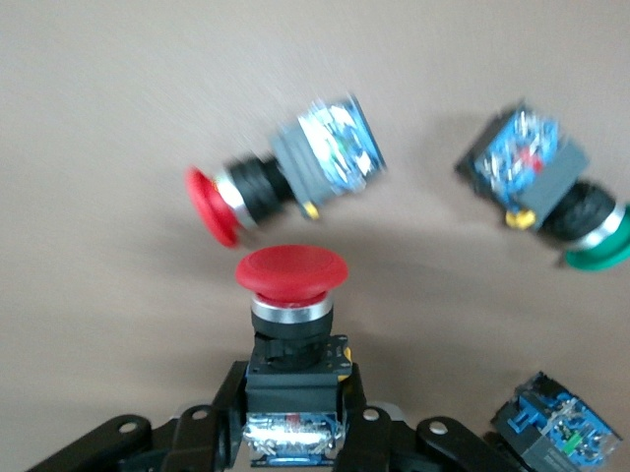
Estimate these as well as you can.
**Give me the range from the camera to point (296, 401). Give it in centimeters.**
Roughly 13.4 centimeters.

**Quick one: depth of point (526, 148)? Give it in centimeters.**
15.8 centimeters from the camera.

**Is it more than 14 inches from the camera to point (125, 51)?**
No

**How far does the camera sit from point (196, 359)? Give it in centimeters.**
It's about 19.7 centimeters away.

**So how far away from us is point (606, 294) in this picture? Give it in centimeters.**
Somewhere near 19.8 centimeters.

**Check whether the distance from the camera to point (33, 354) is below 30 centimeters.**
Yes

